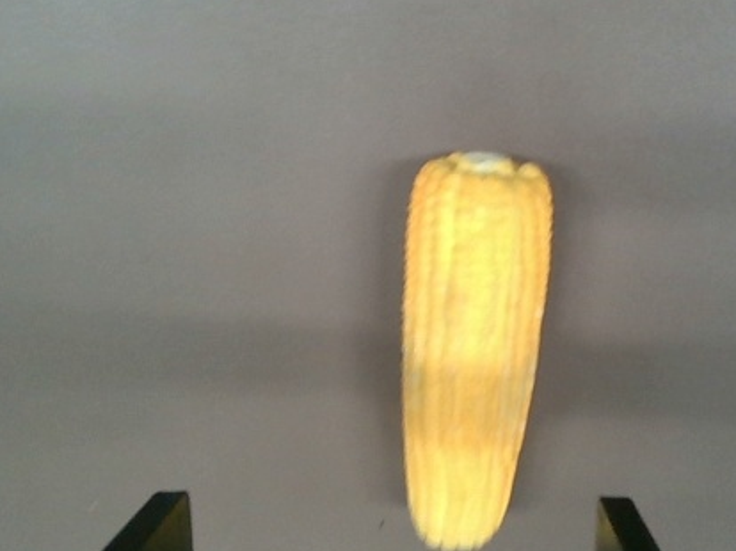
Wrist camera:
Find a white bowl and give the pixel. not visible
